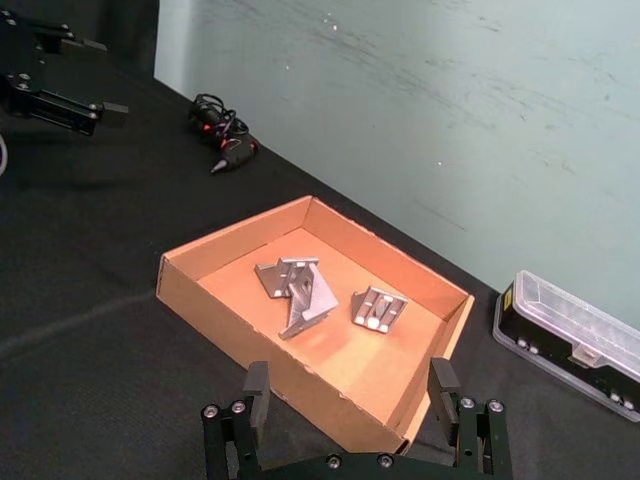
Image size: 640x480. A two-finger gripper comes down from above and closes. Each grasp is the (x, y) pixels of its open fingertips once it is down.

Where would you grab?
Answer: [[252, 275], [338, 325]]

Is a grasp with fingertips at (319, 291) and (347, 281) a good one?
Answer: No

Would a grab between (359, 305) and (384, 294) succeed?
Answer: No

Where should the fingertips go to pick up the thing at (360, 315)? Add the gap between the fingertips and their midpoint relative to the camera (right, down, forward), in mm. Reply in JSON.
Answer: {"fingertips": [[340, 286], [401, 344]], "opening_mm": 74, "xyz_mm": [44, 63, 341]}

